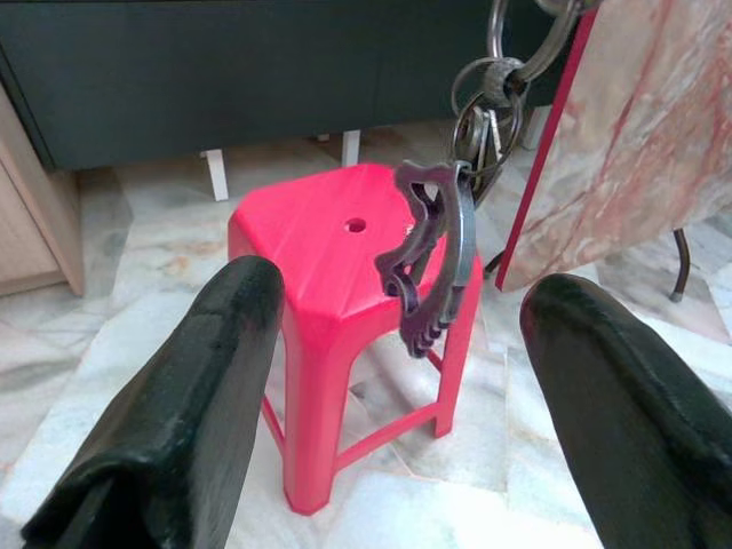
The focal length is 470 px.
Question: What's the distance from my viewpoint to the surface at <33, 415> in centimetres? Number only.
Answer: 85.0

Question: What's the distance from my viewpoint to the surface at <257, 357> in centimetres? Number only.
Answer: 8.4

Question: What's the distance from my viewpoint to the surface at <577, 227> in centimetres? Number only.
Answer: 81.6

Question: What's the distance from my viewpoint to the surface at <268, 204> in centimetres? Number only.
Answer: 63.2

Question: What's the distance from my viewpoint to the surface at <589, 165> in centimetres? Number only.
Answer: 70.8

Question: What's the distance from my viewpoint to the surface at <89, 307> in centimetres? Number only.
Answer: 103.1

